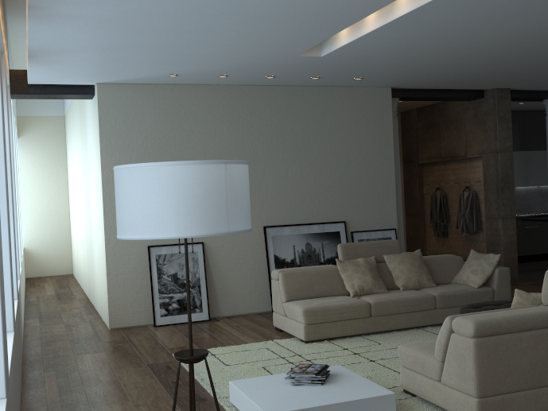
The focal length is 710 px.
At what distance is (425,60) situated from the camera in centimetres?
800

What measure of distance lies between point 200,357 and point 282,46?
404cm

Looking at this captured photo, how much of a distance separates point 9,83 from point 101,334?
319cm

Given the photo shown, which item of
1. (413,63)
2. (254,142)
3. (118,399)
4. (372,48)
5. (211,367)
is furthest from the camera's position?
(254,142)

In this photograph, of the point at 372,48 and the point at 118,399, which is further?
the point at 372,48

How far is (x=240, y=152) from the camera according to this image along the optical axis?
30.2 ft

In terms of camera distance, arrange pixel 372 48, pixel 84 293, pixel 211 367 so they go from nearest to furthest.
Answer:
pixel 211 367 < pixel 372 48 < pixel 84 293

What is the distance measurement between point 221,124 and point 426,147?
15.6ft

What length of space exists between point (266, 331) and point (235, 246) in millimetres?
1550

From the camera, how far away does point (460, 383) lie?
4.49m

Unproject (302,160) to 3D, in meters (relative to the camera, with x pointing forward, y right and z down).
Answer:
(9.49, 0.39, -0.60)

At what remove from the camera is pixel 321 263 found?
945 centimetres

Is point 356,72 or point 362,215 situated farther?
point 362,215

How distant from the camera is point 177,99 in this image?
8.95 meters

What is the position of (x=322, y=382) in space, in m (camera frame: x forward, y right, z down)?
(4.99, 0.34, 1.26)

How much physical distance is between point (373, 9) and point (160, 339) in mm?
4323

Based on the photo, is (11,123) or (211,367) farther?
(11,123)

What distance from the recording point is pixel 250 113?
925 cm

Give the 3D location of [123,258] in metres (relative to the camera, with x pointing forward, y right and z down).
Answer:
(8.73, -1.84, 0.65)

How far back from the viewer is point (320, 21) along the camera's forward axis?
19.6 feet

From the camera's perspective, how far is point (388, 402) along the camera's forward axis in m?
4.65

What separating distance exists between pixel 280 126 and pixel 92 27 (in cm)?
385

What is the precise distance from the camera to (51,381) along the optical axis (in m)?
6.27
